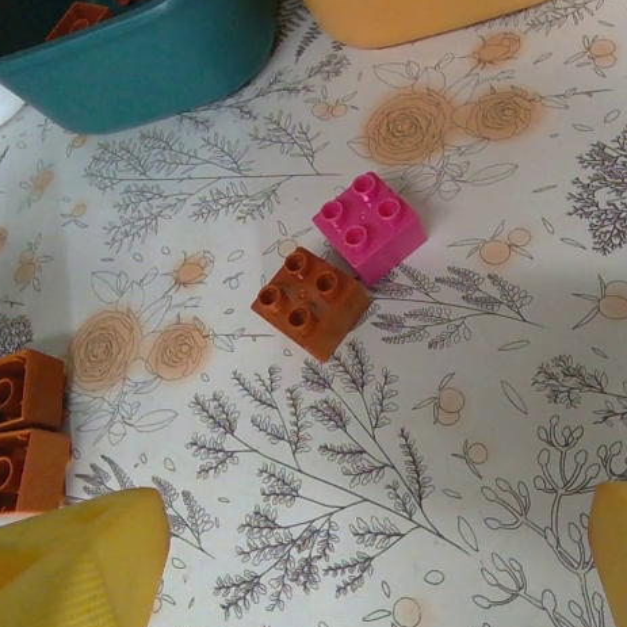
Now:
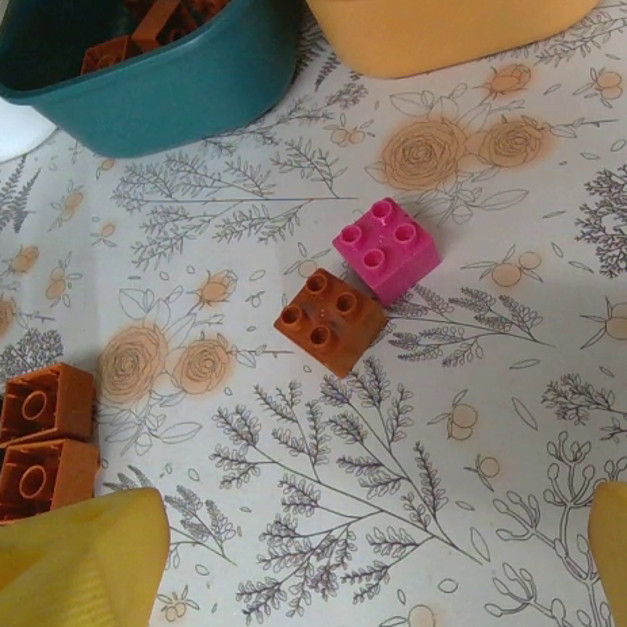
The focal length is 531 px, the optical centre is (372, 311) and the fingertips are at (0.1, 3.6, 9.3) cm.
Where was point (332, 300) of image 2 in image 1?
[312, 280]
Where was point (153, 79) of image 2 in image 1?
[122, 47]
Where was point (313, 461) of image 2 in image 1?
[294, 448]
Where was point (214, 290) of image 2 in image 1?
[190, 271]
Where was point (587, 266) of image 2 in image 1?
[579, 242]
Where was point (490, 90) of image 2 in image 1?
[478, 59]
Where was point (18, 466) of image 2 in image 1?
out of view
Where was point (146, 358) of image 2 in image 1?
[120, 343]
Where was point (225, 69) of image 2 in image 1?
[199, 37]
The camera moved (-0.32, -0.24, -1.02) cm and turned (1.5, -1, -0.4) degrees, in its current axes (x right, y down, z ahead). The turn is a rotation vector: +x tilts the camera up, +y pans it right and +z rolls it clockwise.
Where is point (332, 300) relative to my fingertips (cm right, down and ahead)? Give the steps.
Match in image 1: (312, 280)
Lens distortion: small
Without the rotation = (312, 280) rotated by (-1.5, 1, 0.4) degrees = (322, 294)
Disparity in x = 322 - 332 = -10 px
Pixels from centre = 322 - 372 = -50 px
Depth = (focal length * move right - pixels from centre * move ahead) / disparity = (531 * (-0.32) - (-50) * (-1.02)) / (-10) = (-169.92 - 51) / (-10) = -220.92 / (-10) = 22.1 cm
Right of the camera = (x - centre x) * depth / focal length = (332 - 372) * 22.1 / 531 = -1.7 cm
Down from the camera = (y - centre y) * depth / focal length = (300 - 311) * 22.1 / 531 = -0.5 cm
Offset = (right, down, depth) - fingertips = (-1.7, -0.5, 22.1) - (0.1, 3.6, 9.3) = (-1.8, -4.1, 12.8) cm
Between the fingers? no
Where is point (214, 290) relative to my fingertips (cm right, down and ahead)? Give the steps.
Match in image 1: (190, 271)
Lens distortion: small
Without the rotation = (190, 271) rotated by (-1.5, 1, 0.4) degrees = (201, 284)
Disparity in x = 201 - 214 = -13 px
Pixels from centre = 201 - 372 = -171 px
Depth = (focal length * move right - pixels from centre * move ahead) / disparity = (531 * (-0.32) - (-171) * (-1.02)) / (-13) = (-169.92 - 174.42) / (-13) = -344.34 / (-13) = 26.5 cm
Right of the camera = (x - centre x) * depth / focal length = (214 - 372) * 26.5 / 531 = -7.9 cm
Down from the camera = (y - centre y) * depth / focal length = (290 - 311) * 26.5 / 531 = -1.0 cm
Offset = (right, down, depth) - fingertips = (-7.9, -1.0, 26.5) - (0.1, 3.6, 9.3) = (-8.0, -4.6, 17.2) cm
Between the fingers? no
